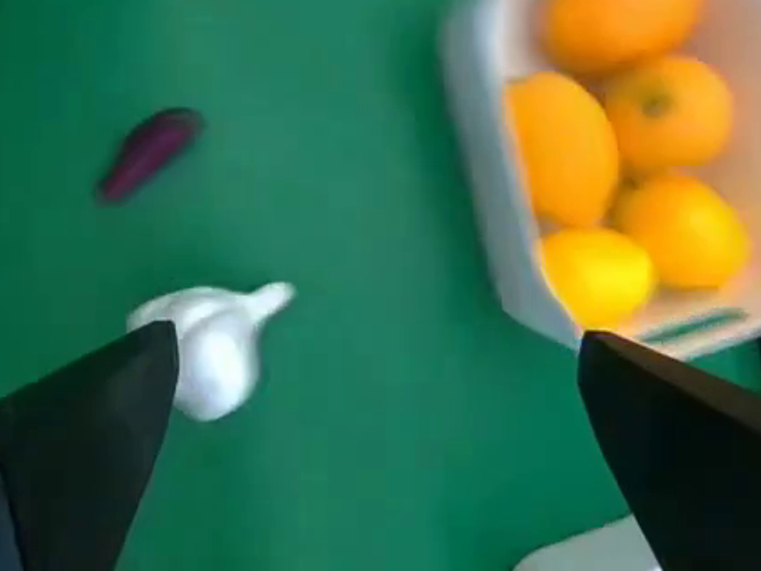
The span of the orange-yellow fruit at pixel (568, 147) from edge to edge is 1.7 inches.
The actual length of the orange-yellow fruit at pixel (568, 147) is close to 2.9 inches.
